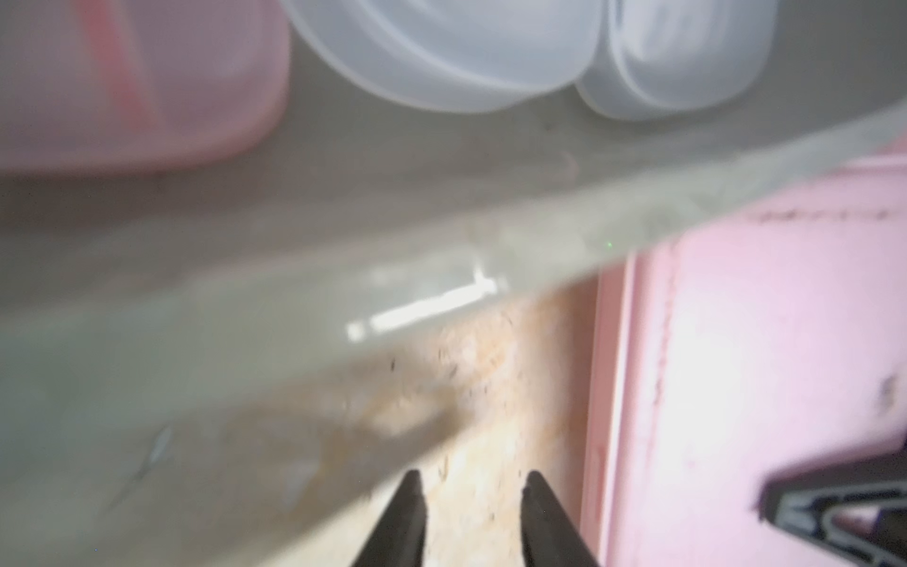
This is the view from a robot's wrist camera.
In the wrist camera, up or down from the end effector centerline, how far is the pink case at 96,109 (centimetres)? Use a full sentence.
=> The up/down offset of the pink case at 96,109 from the tool axis, in the gripper frame, is 9 centimeters up.
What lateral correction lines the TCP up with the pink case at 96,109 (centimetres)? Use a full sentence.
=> Measured left/right from the fingertips, the pink case at 96,109 sits 6 centimeters to the left.
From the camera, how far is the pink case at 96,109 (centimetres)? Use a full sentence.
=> The pink case at 96,109 has a depth from the camera of 6 centimeters.
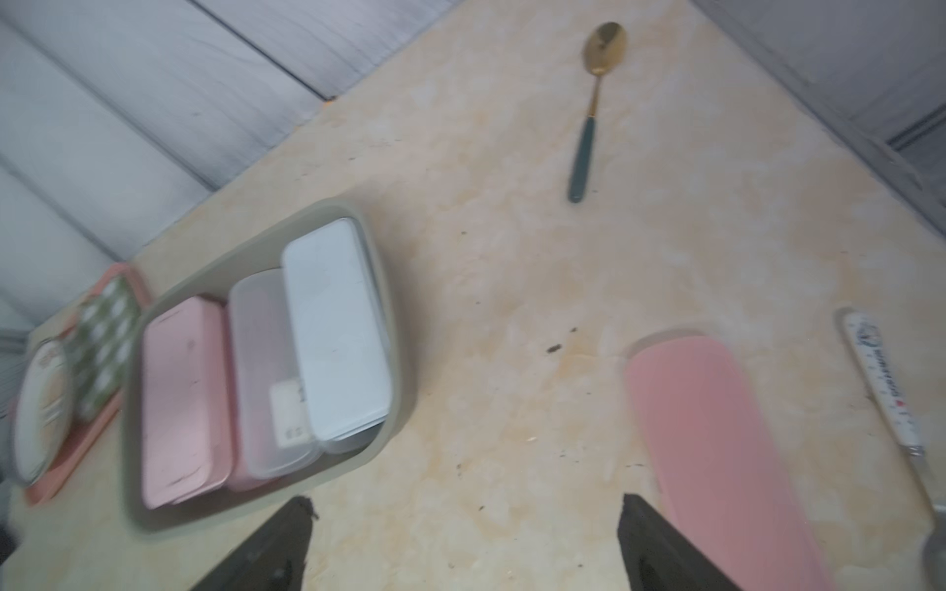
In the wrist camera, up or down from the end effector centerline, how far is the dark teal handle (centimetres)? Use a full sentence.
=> The up/down offset of the dark teal handle from the tool axis, in the gripper frame, is 7 centimeters up.
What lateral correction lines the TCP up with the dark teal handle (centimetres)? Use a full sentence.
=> Measured left/right from the fingertips, the dark teal handle sits 11 centimeters to the right.
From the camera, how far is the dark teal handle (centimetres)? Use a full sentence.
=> The dark teal handle has a depth from the camera of 32 centimeters.
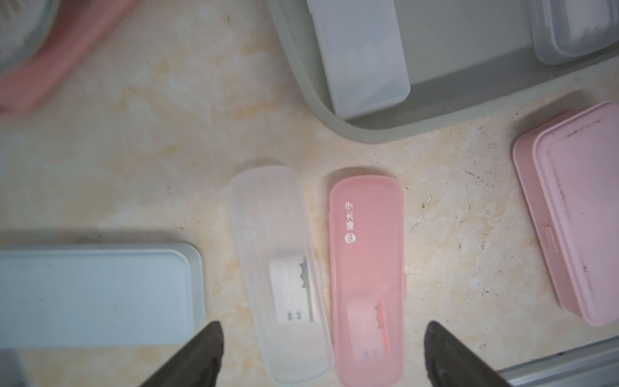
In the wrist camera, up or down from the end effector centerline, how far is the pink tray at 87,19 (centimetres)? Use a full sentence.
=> The up/down offset of the pink tray at 87,19 from the tool axis, in the gripper frame, is 14 centimeters up.
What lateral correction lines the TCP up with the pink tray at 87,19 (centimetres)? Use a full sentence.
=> Measured left/right from the fingertips, the pink tray at 87,19 sits 20 centimeters to the left.
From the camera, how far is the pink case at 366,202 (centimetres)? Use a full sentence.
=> The pink case at 366,202 has a depth from the camera of 22 centimeters.
